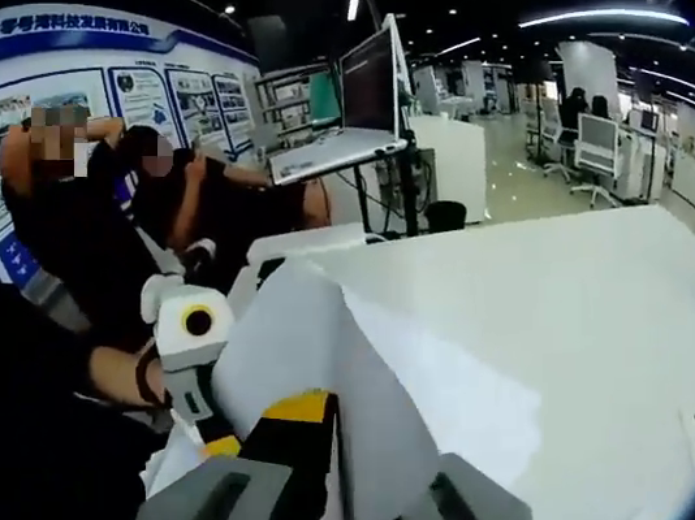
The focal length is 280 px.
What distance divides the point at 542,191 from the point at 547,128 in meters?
0.944

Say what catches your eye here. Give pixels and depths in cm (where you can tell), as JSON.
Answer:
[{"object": "blue wall poster", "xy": [34, 94]}, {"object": "paper", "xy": [307, 341]}, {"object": "white table", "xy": [568, 341]}, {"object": "stand", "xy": [409, 191], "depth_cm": 70.9}]

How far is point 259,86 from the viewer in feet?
13.354

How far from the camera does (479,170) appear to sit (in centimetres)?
169.3

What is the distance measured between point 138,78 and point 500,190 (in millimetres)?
3557

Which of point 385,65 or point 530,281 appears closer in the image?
point 530,281

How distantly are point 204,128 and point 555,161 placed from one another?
13.770 feet

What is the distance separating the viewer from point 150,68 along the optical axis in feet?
4.577

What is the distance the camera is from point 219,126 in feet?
8.890

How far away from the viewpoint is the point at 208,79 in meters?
2.412

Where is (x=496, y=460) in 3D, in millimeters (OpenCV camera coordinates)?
(124, 162, 154)

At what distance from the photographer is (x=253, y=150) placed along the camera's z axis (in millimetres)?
3631

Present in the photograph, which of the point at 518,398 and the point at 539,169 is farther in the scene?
the point at 539,169

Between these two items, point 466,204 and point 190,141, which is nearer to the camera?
point 466,204

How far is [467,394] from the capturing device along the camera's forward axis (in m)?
0.216

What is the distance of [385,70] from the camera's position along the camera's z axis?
434 mm

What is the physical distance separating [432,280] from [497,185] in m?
2.968

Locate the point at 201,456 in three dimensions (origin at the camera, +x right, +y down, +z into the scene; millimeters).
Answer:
(-140, 193, 188)
